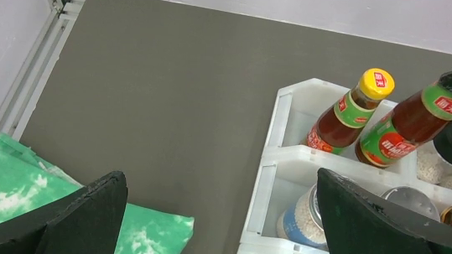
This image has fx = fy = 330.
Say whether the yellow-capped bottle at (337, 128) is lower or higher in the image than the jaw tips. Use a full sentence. In the image, the yellow-capped bottle at (337, 128) appears higher than the jaw tips.
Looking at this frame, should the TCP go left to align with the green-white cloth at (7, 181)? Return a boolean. True
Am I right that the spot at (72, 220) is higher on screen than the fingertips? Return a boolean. False.
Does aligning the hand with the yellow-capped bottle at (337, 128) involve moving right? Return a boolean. True
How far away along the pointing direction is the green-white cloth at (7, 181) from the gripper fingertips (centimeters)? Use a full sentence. Moving straight along its axis, the tool tip reaches the level of the green-white cloth at (7, 181) after 12.4 centimeters.
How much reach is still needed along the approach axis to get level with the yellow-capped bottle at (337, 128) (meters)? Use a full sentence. The gripper's remaining advance to be level with the yellow-capped bottle at (337, 128) is 0.177 meters.
